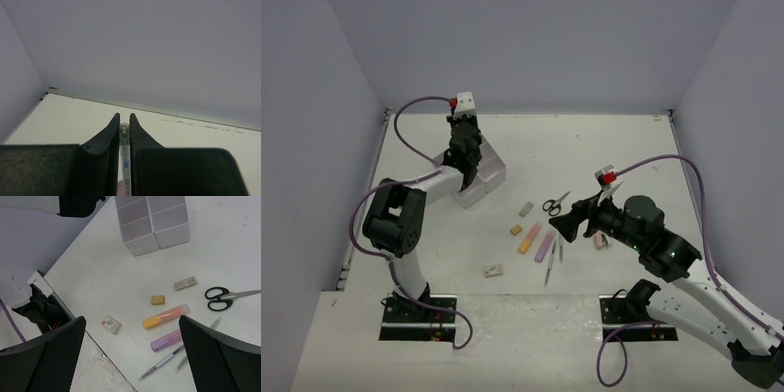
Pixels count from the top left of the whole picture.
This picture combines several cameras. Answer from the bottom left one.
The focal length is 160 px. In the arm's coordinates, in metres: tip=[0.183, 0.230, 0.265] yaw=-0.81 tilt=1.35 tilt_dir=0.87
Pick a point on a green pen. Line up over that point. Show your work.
Green pen: pixel (183, 362)
Spot straight below the gripper: (181, 349)
Gap right in the picture ≈ 0.000 m
Gap up in the picture ≈ -0.028 m
Picture right, in the arm's axes = (cos(yaw), sin(yaw)) = (cos(-0.81), sin(-0.81)) = (0.689, -0.724)
Picture up, in the arm's axes = (-sin(yaw), cos(yaw)) = (0.724, 0.689)
Move = gap right × picture right + gap up × picture up = 0.000 × (0.689, -0.724) + (-0.028) × (0.724, 0.689) = (-0.020, -0.019) m
New position = tip + move = (0.183, 0.230) + (-0.020, -0.019) = (0.163, 0.211) m
Length of the move = √((-0.020)² + (-0.019)²) = 0.028 m
Lined up before the move (within 0.02 m)? 0.028 ≥ 0.02, so no
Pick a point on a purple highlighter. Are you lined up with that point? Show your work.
Purple highlighter: pixel (166, 339)
Spot straight below the gripper: (181, 349)
Gap right in the picture ≈ -0.029 m
Gap up in the picture ≈ 0.021 m
Picture right, in the arm's axes = (cos(yaw), sin(yaw)) = (cos(-0.81), sin(-0.81)) = (0.689, -0.724)
Picture up, in the arm's axes = (-sin(yaw), cos(yaw)) = (0.724, 0.689)
Move = gap right × picture right + gap up × picture up = -0.029 × (0.689, -0.724) + 0.021 × (0.724, 0.689) = (-0.005, 0.035) m
New position = tip + move = (0.183, 0.230) + (-0.005, 0.035) = (0.178, 0.265) m
Length of the move = √((-0.005)² + 0.035²) = 0.035 m
Lined up (within 0.02 m)? 0.035 ≥ 0.02, so no
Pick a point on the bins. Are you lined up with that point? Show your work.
Bins: pixel (153, 224)
Spot straight below the gripper: (181, 349)
Gap right in the picture ≈ -0.022 m
Gap up in the picture ≈ 0.314 m
Picture right, in the arm's axes = (cos(yaw), sin(yaw)) = (cos(-0.81), sin(-0.81)) = (0.689, -0.724)
Picture up, in the arm's axes = (-sin(yaw), cos(yaw)) = (0.724, 0.689)
Move = gap right × picture right + gap up × picture up = -0.022 × (0.689, -0.724) + 0.314 × (0.724, 0.689) = (0.212, 0.232) m
New position = tip + move = (0.183, 0.230) + (0.212, 0.232) = (0.395, 0.462) m
Length of the move = √(0.212² + 0.232²) = 0.314 m
Lined up (within 0.02 m)? 0.314 ≥ 0.02, so no
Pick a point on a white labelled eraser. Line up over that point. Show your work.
White labelled eraser: pixel (111, 324)
Spot straight below the gripper: (181, 349)
Gap right in the picture ≈ -0.177 m
Gap up in the picture ≈ 0.072 m
Picture right, in the arm's axes = (cos(yaw), sin(yaw)) = (cos(-0.81), sin(-0.81)) = (0.689, -0.724)
Picture up, in the arm's axes = (-sin(yaw), cos(yaw)) = (0.724, 0.689)
Move = gap right × picture right + gap up × picture up = -0.177 × (0.689, -0.724) + 0.072 × (0.724, 0.689) = (-0.070, 0.178) m
New position = tip + move = (0.183, 0.230) + (-0.070, 0.178) = (0.113, 0.408) m
Length of the move = √((-0.070)² + 0.178²) = 0.191 m
Lined up before the move (within 0.02 m)? 0.191 ≥ 0.02, so no
